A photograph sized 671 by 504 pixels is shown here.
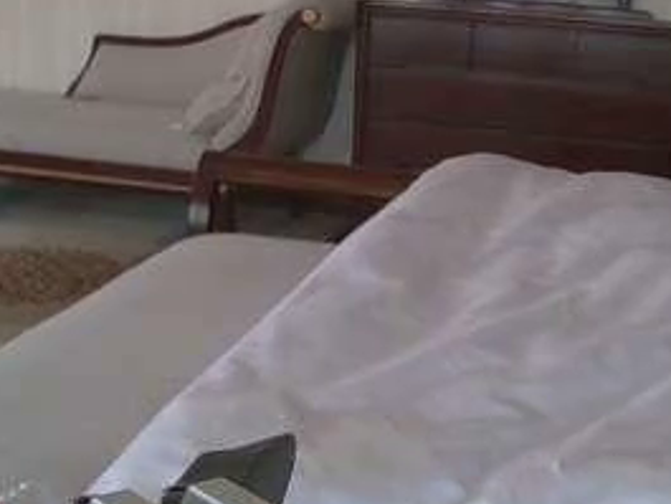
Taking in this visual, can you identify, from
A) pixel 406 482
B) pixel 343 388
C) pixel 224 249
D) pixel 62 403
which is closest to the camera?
pixel 406 482

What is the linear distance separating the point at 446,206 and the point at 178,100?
105.00 inches

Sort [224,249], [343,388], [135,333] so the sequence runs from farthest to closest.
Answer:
1. [224,249]
2. [135,333]
3. [343,388]

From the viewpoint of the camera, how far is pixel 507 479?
2.291 ft

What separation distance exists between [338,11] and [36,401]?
2284 mm

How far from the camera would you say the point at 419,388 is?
84.0 centimetres

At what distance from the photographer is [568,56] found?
3242mm

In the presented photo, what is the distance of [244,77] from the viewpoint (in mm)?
3396

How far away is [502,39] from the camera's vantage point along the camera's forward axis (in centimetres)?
328.8

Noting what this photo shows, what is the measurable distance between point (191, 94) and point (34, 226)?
788mm

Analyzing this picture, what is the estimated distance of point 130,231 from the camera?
360.2 cm

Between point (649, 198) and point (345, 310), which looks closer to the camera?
point (345, 310)

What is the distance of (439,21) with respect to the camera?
10.929 feet

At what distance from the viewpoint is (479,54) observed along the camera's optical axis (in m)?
3.318

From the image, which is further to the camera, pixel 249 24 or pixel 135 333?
pixel 249 24

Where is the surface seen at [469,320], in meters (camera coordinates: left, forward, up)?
(-0.139, 1.017, -0.070)

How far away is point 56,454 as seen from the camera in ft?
3.685

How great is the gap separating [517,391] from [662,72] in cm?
259.9

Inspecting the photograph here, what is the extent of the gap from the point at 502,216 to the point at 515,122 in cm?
192.5

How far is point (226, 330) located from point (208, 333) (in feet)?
0.088

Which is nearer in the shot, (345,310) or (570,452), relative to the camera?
(570,452)

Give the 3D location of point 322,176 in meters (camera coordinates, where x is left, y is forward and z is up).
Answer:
(0.021, 1.999, 0.151)

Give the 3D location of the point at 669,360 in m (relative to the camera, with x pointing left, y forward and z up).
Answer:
(-0.321, 0.929, -0.105)
